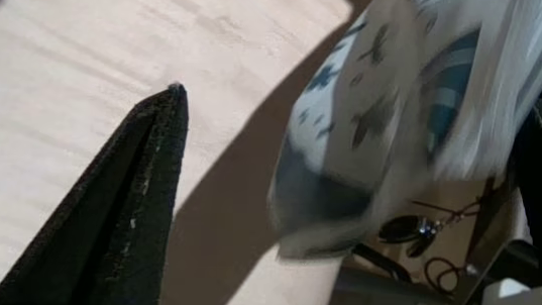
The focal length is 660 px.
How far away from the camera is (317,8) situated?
1.230 feet

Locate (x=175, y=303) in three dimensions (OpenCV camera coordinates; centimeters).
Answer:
(-3.9, 6.3, 28.0)

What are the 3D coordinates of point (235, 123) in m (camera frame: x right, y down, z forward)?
(-0.016, -0.014, 0.324)

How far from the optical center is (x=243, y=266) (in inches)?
11.81

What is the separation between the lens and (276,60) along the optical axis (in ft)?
1.146

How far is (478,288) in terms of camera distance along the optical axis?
504mm

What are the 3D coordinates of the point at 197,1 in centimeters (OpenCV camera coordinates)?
(-3.7, -7.8, 34.0)

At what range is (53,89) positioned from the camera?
0.290m

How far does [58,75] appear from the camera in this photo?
0.960 ft

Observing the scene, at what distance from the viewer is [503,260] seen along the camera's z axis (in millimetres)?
510

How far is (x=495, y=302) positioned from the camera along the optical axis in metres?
0.480

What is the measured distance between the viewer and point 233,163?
0.316m
